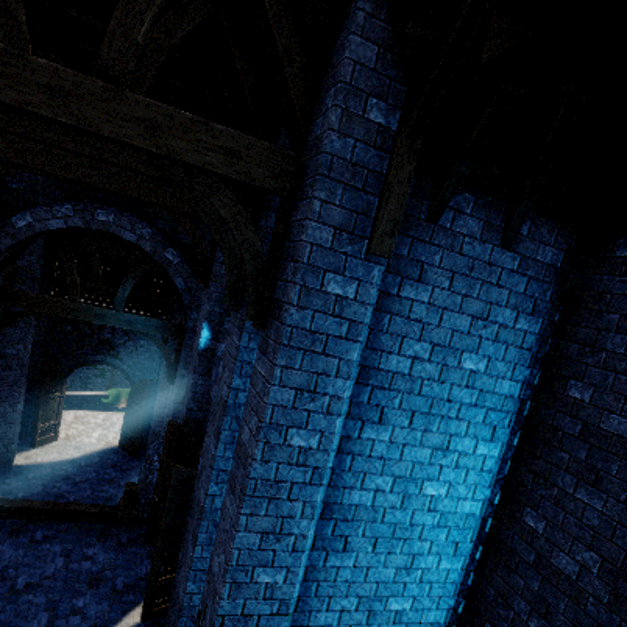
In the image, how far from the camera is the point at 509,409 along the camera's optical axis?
574 centimetres

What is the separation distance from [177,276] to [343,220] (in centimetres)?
895

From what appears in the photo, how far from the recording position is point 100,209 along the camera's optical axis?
39.8 feet

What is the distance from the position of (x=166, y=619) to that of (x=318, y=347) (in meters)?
5.79

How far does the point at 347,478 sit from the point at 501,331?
239 centimetres

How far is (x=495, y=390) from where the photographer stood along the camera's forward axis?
5.64 metres

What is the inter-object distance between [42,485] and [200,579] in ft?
43.6

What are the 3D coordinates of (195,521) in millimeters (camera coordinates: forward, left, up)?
(6647, 1617, -2880)

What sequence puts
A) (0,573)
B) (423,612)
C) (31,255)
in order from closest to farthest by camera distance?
(423,612) → (0,573) → (31,255)

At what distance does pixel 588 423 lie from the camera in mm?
4972

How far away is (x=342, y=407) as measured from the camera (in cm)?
478

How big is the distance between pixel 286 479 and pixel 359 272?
2098mm

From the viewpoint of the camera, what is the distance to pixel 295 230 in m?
4.79

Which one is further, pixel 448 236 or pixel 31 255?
pixel 31 255

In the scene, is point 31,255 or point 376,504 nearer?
point 376,504

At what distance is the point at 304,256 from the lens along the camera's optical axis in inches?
177

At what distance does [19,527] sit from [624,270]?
430 inches

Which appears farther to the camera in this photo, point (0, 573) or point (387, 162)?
point (0, 573)

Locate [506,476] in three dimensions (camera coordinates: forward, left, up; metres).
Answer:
(5.79, -2.38, -2.01)

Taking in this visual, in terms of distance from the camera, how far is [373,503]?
535 cm

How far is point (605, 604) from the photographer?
13.9 ft

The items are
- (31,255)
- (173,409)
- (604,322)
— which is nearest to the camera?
(604,322)

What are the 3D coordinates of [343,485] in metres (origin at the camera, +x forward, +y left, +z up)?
(5.22, -0.34, -1.88)
